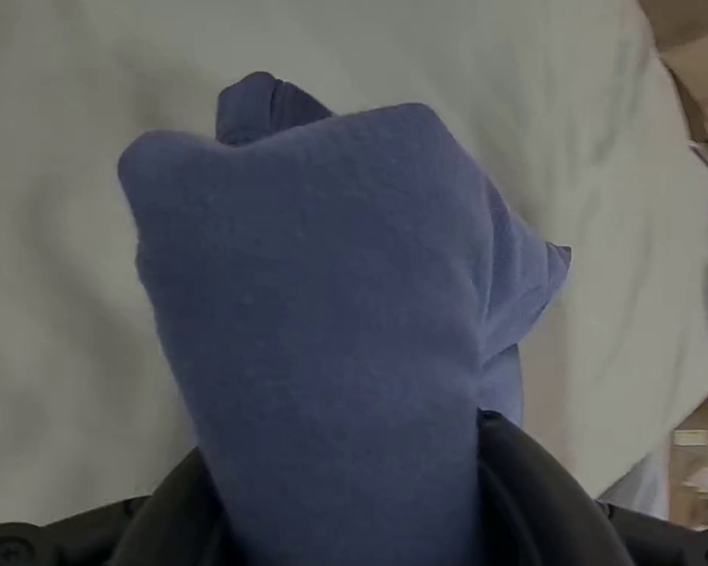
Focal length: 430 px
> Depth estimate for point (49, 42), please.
129 mm from the camera.
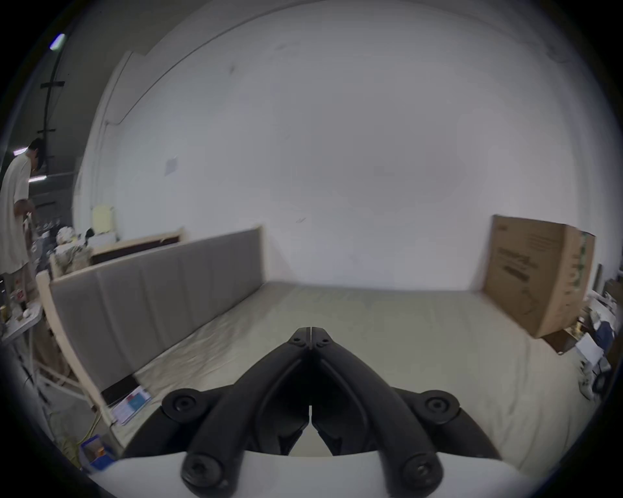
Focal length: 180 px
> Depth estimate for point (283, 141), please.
1065 mm from the camera.
